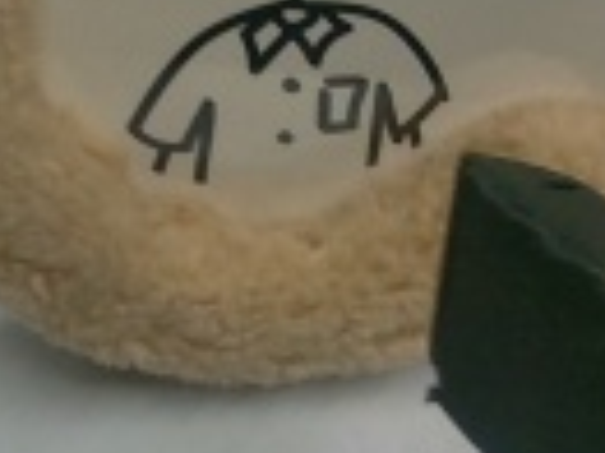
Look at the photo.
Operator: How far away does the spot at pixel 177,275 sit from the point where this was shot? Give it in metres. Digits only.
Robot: 0.141
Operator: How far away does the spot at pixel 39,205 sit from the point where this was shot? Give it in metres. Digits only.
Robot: 0.124
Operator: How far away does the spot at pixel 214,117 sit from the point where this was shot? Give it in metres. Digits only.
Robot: 0.140
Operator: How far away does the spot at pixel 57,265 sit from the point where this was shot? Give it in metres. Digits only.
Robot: 0.130
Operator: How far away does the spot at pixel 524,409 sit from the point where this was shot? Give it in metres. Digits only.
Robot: 0.095
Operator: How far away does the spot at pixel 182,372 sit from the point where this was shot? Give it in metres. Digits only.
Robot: 0.151
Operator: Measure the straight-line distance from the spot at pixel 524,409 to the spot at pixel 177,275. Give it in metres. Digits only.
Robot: 0.060
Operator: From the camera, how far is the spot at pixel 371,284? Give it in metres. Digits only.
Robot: 0.154
